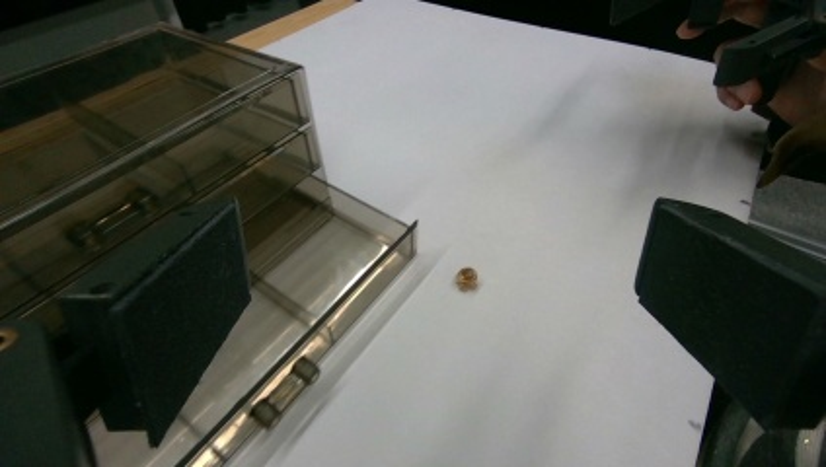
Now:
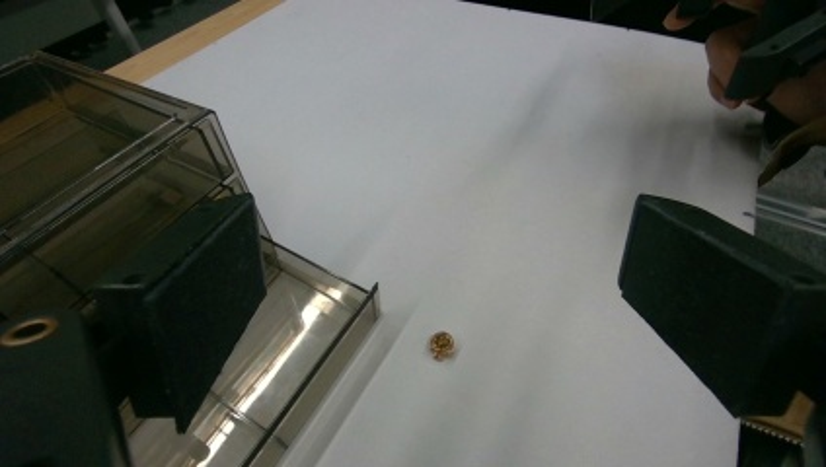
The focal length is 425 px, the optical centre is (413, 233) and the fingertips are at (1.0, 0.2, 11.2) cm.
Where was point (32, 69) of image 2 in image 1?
[156, 35]
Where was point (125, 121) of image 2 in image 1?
[220, 80]
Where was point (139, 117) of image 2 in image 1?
[236, 74]
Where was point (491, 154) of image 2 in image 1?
[519, 140]
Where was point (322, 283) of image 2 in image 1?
[369, 223]
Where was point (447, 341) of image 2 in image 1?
[472, 275]
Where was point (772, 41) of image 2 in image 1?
[751, 38]
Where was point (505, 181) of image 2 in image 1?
[529, 162]
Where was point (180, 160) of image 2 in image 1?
[260, 109]
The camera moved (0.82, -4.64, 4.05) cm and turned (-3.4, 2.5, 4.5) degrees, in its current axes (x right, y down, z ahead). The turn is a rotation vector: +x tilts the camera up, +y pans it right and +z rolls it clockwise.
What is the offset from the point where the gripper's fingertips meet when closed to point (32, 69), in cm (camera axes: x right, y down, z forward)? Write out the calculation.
Same point in image 1: (156, 35)
Lens distortion: small
With the camera's turn undone = (156, 35) rotated by (3.4, -2.5, -4.5) degrees = (105, 20)
Shift in x = 105 - 32 = 73 px
Pixels from centre = 105 - 413 = -308 px
Depth = (focal length * move right - pixels from centre * move ahead) / shift = (425 * 0.82 - (-308) * 4.05) / 73 = (348.5 - (-1247.4)) / 73 = 1595.9 / 73 = 21.9 cm
Right of the camera ~ -19.8 cm
Down from the camera ~ -8.6 cm
Offset = (right, down, depth) - fingertips = (-19.8, -8.6, 21.9) - (1.0, 0.2, 11.2) = (-20.8, -8.8, 10.7) cm
Is that point where the fingertips would close? no
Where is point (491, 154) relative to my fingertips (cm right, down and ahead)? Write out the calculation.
Same point in image 1: (519, 140)
Lens distortion: small
With the camera's turn undone = (519, 140) rotated by (3.4, -2.5, -4.5) degrees = (492, 107)
Shift in y = 107 - 154 = -47 px
Pixels from centre = 107 - 233 = -126 px
Depth = (focal length * move down - pixels from centre * move ahead) / shift = (425 * (-4.64) - (-126) * 4.05) / (-47) = (-1972 - (-510.3)) / (-47) = -1461.7 / (-47) = 31.1 cm
Right of the camera = (x - centre x) * depth / focal length = (491 - 413) * 31.1 / 425 = 5.7 cm
Down from the camera = (y - centre y) * depth / focal length = (154 - 233) * 31.1 / 425 = -5.8 cm
Offset = (right, down, depth) - fingertips = (5.7, -5.8, 31.1) - (1.0, 0.2, 11.2) = (4.7, -6.0, 19.9) cm
Is that point where the fingertips would close? no
